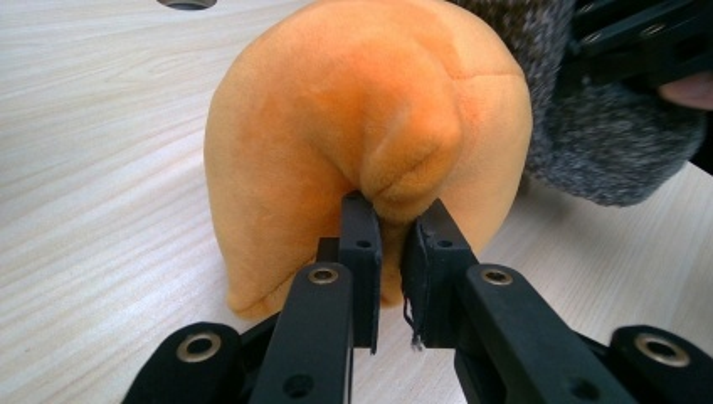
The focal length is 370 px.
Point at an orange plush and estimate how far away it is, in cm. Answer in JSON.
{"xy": [372, 98], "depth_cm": 8.4}
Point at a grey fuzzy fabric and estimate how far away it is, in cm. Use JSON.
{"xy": [614, 138], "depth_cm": 16.2}
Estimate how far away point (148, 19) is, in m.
0.28
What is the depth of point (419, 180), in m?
0.09
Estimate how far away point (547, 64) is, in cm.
15.5
